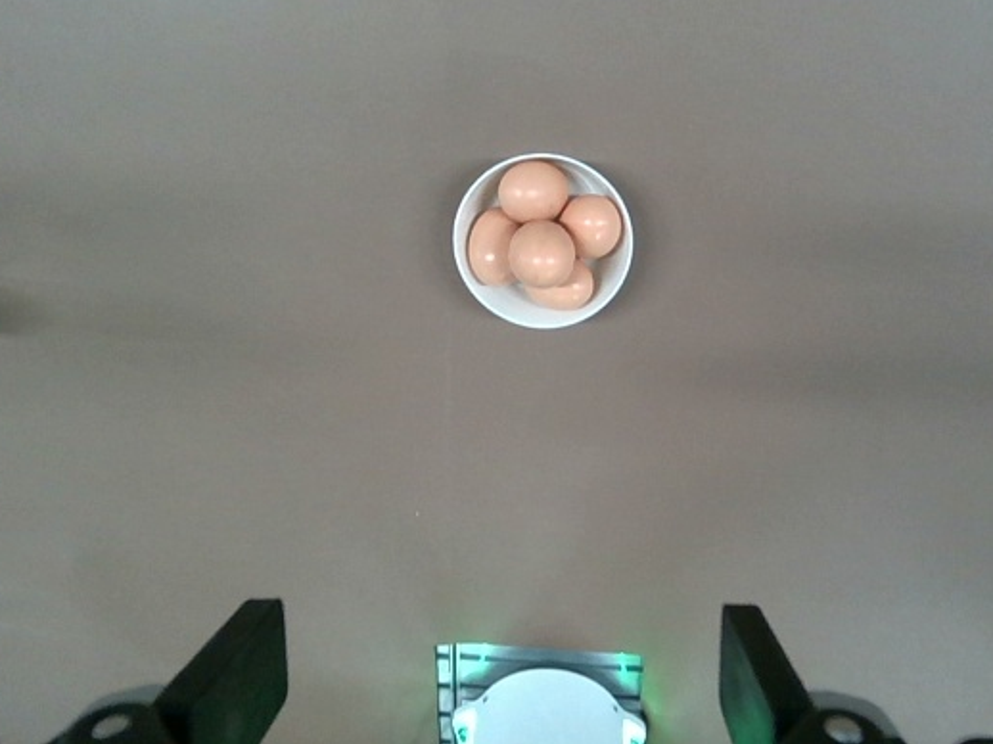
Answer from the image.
Query: lateral offset of the bowl near column 508, row 303 from the gripper fingers? [cm]
Result: Something like 2 cm to the left.
Query: Q: how far are the fingertips from the brown egg near column 535, row 192? [cm]
Result: Close to 35 cm.
Query: Looking down the gripper's axis, how far ahead of the tips is the bowl near column 508, row 303? [cm]
Result: 36 cm or so.
